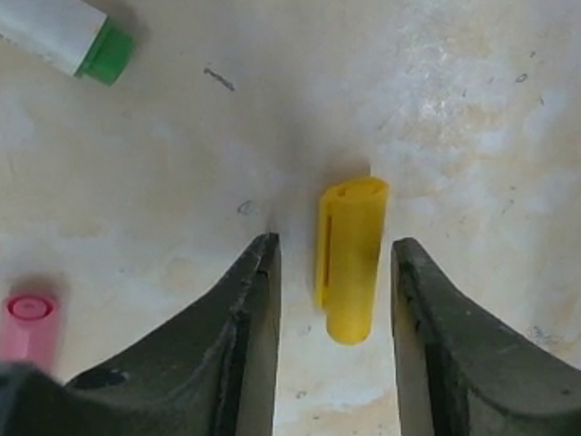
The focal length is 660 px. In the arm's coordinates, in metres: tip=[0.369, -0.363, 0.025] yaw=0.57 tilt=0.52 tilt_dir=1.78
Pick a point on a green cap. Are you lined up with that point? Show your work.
Green cap: pixel (108, 56)
Spot straight below the gripper: (339, 255)
Error right in the image ≈ -0.044 m
Error up in the image ≈ 0.048 m
Image right, in the arm's axes = (cos(yaw), sin(yaw)) = (cos(0.57), sin(0.57)) = (0.842, 0.540)
Image up, in the arm's axes = (-sin(yaw), cos(yaw)) = (-0.540, 0.842)
Move = error right · image right + error up · image up = -0.044 · (0.842, 0.540) + 0.048 · (-0.540, 0.842) = (-0.063, 0.017) m
New position = tip + move = (0.369, -0.363) + (-0.063, 0.017) = (0.306, -0.346) m
Distance to move = √((-0.063)² + 0.017²) = 0.065 m
Lined up (within 0.02 m)? 0.065 ≥ 0.02, so no
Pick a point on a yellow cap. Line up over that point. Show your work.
Yellow cap: pixel (354, 204)
Spot straight below the gripper: (339, 255)
Error right in the image ≈ 0.003 m
Error up in the image ≈ 0.014 m
Image right, in the arm's axes = (cos(yaw), sin(yaw)) = (cos(0.57), sin(0.57)) = (0.842, 0.540)
Image up, in the arm's axes = (-sin(yaw), cos(yaw)) = (-0.540, 0.842)
Move = error right · image right + error up · image up = 0.003 · (0.842, 0.540) + 0.014 · (-0.540, 0.842) = (-0.005, 0.013) m
New position = tip + move = (0.369, -0.363) + (-0.005, 0.013) = (0.364, -0.350) m
Distance to move = √((-0.005)² + 0.013²) = 0.014 m
Already lined up (within 0.02 m)? 0.014 < 0.02, so yes
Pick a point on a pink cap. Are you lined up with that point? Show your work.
Pink cap: pixel (29, 329)
Spot straight below the gripper: (339, 255)
Error right in the image ≈ -0.069 m
Error up in the image ≈ -0.011 m
Image right, in the arm's axes = (cos(yaw), sin(yaw)) = (cos(0.57), sin(0.57)) = (0.842, 0.540)
Image up, in the arm's axes = (-sin(yaw), cos(yaw)) = (-0.540, 0.842)
Move = error right · image right + error up · image up = -0.069 · (0.842, 0.540) + (-0.011) · (-0.540, 0.842) = (-0.052, -0.047) m
New position = tip + move = (0.369, -0.363) + (-0.052, -0.047) = (0.317, -0.410) m
Distance to move = √((-0.052)² + (-0.047)²) = 0.070 m
Lined up (within 0.02 m)? 0.070 ≥ 0.02, so no
